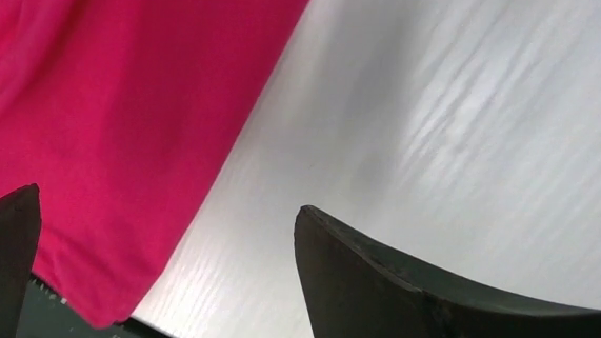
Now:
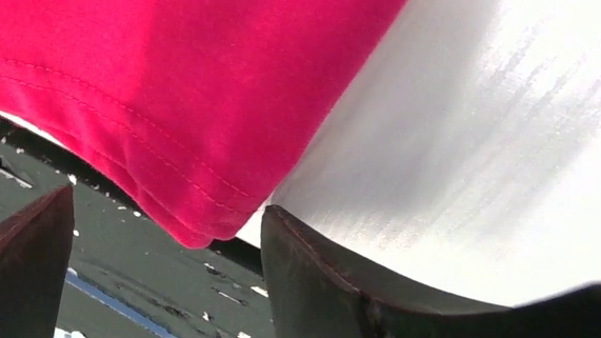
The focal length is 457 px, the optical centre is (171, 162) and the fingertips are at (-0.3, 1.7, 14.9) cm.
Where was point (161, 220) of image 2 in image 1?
[78, 309]
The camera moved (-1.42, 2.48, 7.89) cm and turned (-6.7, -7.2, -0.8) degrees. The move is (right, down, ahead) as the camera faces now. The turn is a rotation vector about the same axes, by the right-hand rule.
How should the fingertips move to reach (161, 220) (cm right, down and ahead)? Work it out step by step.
Match in image 1: (78, 309)
Lens distortion: small
Corrected for the turn = (78, 309) rotated by (6.7, 7.2, 0.8) degrees = (137, 249)
Disparity in y = 249 - 220 = 29 px
Pixels from centre = 249 - 162 = 87 px
Depth = (focal length · move down - pixels from centre · move ahead) / disparity = (457 · 2.48 - 87 · 7.89) / 29 = (1133.36 - 686.43) / 29 = 446.93 / 29 = 15.4 cm
Right of the camera = (x - centre x) · depth / focal length = (161 - 171) · 15.4 / 457 = -0.3 cm
Down from the camera = (y - centre y) · depth / focal length = (220 - 162) · 15.4 / 457 = 2.0 cm
From the fingertips = (right, down, depth) - fingertips = (-0.3, 2.0, 15.4) - (-0.3, 1.7, 14.9) = (0.0, 0.3, 0.5) cm
Between the fingers? yes
